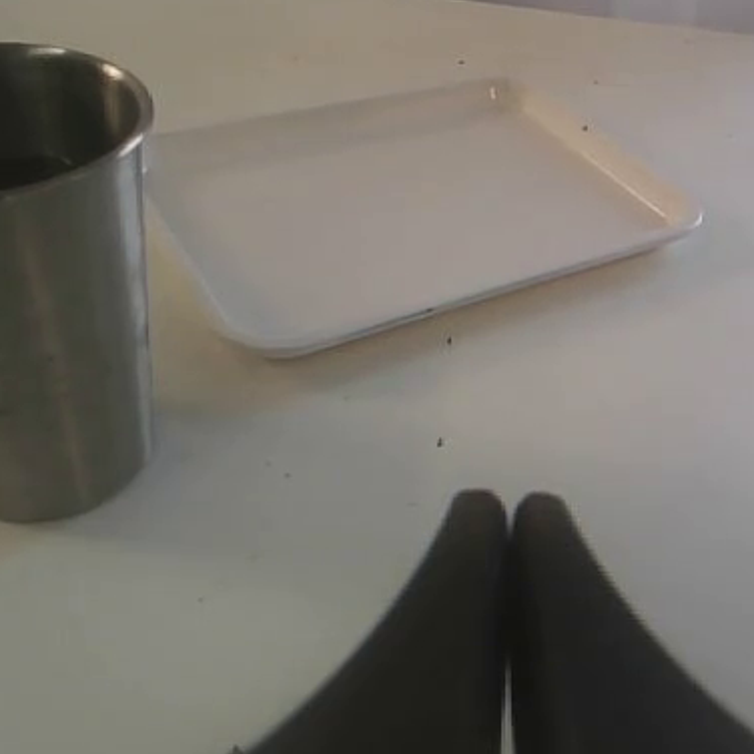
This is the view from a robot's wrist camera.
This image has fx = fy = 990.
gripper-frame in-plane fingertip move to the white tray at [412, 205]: 4 centimetres to the left / 4 centimetres down.
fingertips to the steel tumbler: 12 centimetres to the left / 0 centimetres up / 13 centimetres forward.
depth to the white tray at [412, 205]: 48 centimetres.
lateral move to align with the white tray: 4 centimetres to the left.
